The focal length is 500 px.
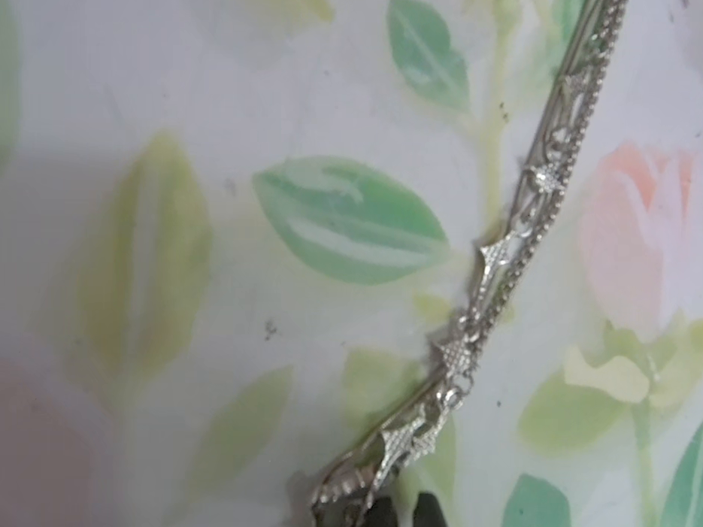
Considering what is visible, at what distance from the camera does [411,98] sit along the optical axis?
93 mm

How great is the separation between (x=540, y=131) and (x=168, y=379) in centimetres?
8.3

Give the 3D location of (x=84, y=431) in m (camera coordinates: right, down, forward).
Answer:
(-0.040, 0.023, 0.083)

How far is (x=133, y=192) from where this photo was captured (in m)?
0.081

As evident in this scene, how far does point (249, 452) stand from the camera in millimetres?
91

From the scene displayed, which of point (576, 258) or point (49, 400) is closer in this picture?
point (49, 400)

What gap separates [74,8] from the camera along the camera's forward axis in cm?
7.5

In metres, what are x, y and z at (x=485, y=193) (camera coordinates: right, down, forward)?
(0.027, -0.013, 0.100)

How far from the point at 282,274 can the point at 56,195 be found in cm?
3.4

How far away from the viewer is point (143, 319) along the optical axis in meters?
0.083

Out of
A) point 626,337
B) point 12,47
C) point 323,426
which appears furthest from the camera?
point 626,337

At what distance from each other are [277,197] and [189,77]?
0.022 m

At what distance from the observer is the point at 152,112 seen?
3.15 inches

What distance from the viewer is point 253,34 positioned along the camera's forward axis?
0.272 ft

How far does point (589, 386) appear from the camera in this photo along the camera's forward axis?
0.115m

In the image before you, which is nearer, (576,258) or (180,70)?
(180,70)

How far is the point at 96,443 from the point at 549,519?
0.095m

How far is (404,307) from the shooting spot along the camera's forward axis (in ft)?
0.319

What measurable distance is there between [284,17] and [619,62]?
7.6 centimetres

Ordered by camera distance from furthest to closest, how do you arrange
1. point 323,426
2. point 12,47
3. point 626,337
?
point 626,337 → point 323,426 → point 12,47

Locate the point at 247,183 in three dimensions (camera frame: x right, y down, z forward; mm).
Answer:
(-17, -13, 86)

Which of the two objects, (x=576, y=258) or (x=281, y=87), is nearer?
(x=281, y=87)

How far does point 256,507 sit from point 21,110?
0.068 metres
